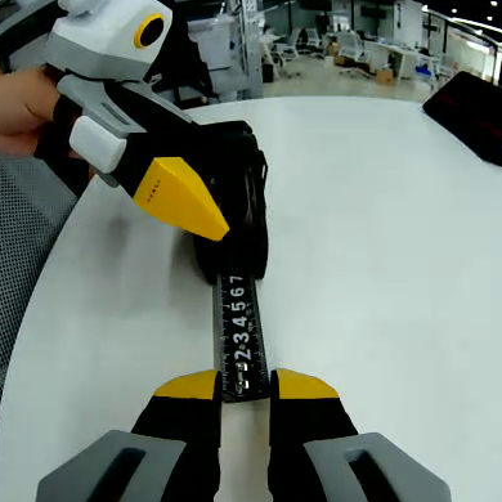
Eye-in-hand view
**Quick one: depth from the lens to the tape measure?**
Around 11.3 cm

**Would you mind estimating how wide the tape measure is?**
Around 2.0 cm

